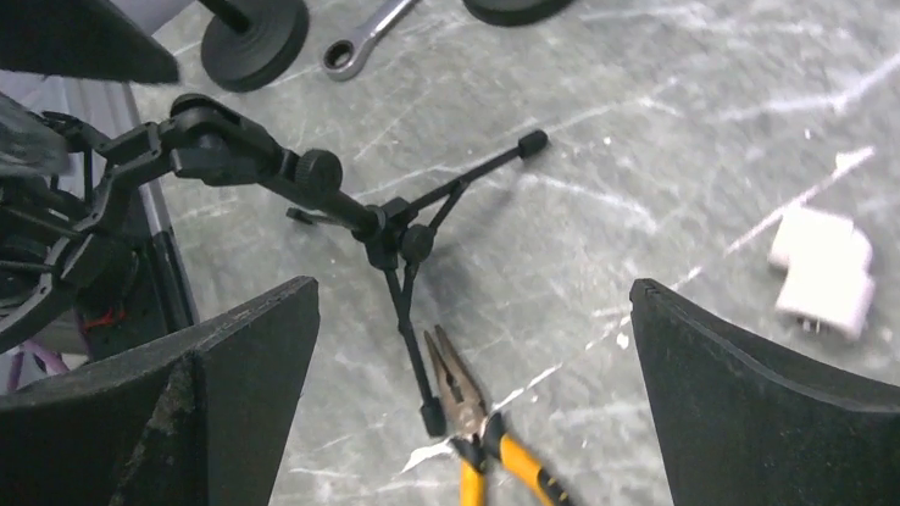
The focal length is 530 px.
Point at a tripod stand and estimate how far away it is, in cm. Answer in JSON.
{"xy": [398, 239], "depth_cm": 30.1}
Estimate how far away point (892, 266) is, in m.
0.27
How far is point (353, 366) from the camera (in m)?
0.35
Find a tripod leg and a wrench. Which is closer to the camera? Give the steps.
Tripod leg: at (434, 420), depth: about 30.8 cm
Wrench: at (344, 59), depth: about 44.2 cm
Comparison: 30.8 < 44.2
Closer: tripod leg
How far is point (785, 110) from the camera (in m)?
0.32
